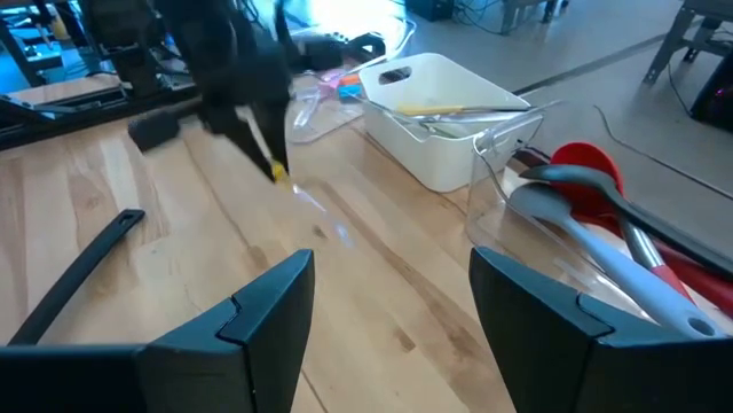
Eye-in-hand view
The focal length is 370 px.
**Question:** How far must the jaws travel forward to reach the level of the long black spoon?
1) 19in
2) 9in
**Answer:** 2) 9in

